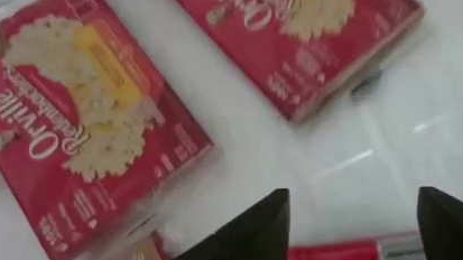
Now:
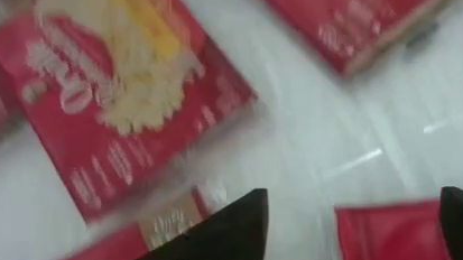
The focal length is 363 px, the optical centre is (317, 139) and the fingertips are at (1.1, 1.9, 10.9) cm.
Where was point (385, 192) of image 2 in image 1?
[326, 233]
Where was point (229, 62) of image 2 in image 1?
[186, 109]
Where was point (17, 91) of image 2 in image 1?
out of view
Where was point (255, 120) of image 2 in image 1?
[210, 166]
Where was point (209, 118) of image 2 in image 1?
[167, 164]
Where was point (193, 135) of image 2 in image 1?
[153, 180]
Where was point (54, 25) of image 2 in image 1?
[21, 75]
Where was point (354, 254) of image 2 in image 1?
out of view
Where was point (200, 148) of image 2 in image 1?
[159, 193]
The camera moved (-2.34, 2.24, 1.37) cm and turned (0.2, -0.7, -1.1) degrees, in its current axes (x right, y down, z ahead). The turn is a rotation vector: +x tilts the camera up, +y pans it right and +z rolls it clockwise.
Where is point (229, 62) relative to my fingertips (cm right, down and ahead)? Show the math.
In image 1: (186, 109)
Lens distortion: small
Without the rotation = (186, 109) rotated by (-0.2, 0.7, 1.1) degrees = (192, 108)
Parallax in y = 108 - 62 = 46 px
Pixels from centre = 108 - 139 = -31 px
Depth = (focal length × move down - pixels from centre × move ahead) / parallax = (363 × 2.24 - (-31) × 1.37) / 46 = (813.12 - (-42.47)) / 46 = 855.59 / 46 = 18.6 cm
Right of the camera = (x - centre x) × depth / focal length = (229 - 317) × 18.6 / 363 = -4.5 cm
Down from the camera = (y - centre y) × depth / focal length = (62 - 139) × 18.6 / 363 = -3.9 cm
Offset = (right, down, depth) - fingertips = (-4.5, -3.9, 18.6) - (1.1, 1.9, 10.9) = (-5.6, -5.8, 7.7) cm
If I closed now, would that point be between the fingertips? no
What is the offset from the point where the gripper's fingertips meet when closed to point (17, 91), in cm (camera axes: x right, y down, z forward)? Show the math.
In image 1: out of view, so can't triangulate
Estimated depth ≈ 18.1 cm
Right of the camera ≈ -15.2 cm
Down from the camera ≈ -2.4 cm
Offset = (right, down, depth) - fingertips = (-15.2, -2.4, 18.1) - (1.1, 1.9, 10.9) = (-16.3, -4.3, 7.2) cm
If I closed now, would that point be between the fingertips? no
